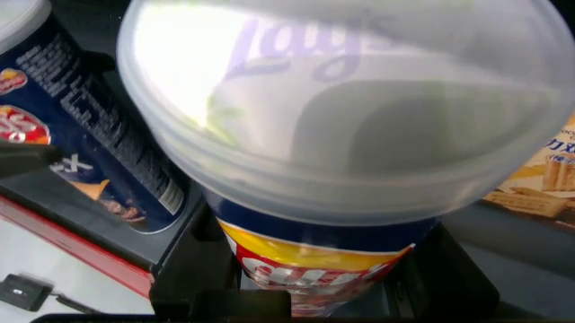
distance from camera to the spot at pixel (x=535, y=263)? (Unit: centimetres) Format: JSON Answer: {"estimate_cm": 21.2}
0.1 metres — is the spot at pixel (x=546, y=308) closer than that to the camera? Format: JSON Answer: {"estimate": false}
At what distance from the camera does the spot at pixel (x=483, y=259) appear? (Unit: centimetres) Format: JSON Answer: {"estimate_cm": 21.9}
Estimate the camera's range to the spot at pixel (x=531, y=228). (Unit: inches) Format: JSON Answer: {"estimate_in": 8.8}
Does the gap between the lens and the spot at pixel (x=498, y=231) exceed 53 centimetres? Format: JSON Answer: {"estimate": false}
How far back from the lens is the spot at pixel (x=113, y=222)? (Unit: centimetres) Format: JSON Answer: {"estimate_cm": 31.2}
